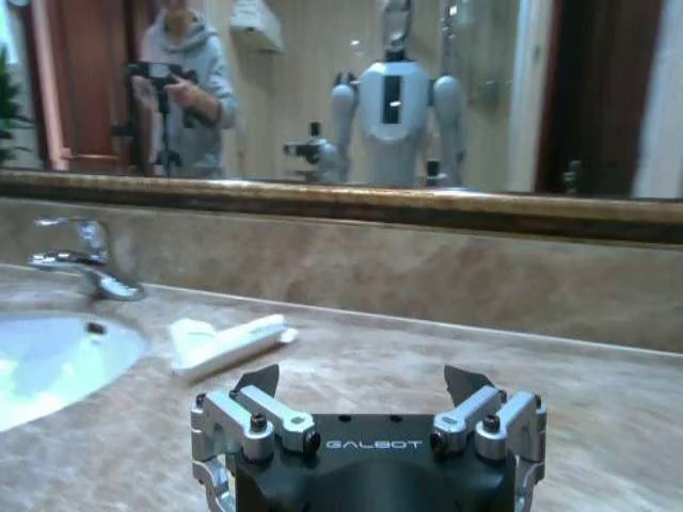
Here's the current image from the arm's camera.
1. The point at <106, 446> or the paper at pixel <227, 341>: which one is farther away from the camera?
the paper at pixel <227, 341>
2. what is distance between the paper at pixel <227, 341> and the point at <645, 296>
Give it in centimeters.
about 63 centimeters
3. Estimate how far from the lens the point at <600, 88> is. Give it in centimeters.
about 132 centimeters
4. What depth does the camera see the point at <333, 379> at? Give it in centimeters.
about 46 centimeters
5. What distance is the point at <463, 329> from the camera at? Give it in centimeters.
about 60 centimeters
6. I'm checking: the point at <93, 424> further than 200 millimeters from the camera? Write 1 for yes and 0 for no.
1
